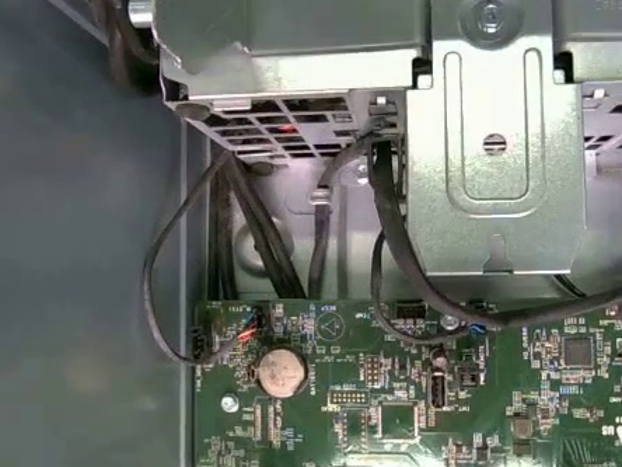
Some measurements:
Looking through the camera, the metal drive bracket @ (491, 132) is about 6 inches away.
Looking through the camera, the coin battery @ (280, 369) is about 9 inches away.
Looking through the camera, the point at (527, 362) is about 9 inches away.
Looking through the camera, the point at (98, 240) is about 7 inches away.
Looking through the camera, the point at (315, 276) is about 10 inches away.
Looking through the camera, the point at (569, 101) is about 6 inches away.
